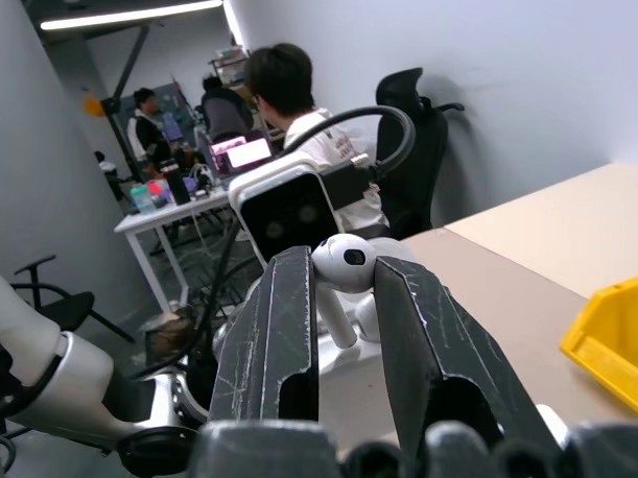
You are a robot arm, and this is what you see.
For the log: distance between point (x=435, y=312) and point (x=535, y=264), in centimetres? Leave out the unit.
57.4
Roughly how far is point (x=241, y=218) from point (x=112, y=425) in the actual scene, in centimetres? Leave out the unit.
21.5
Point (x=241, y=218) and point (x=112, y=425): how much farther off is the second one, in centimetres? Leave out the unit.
10.4
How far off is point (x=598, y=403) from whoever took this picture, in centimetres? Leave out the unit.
32.1
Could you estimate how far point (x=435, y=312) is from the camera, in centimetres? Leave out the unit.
7.0
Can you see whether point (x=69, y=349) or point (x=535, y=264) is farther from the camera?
point (x=535, y=264)
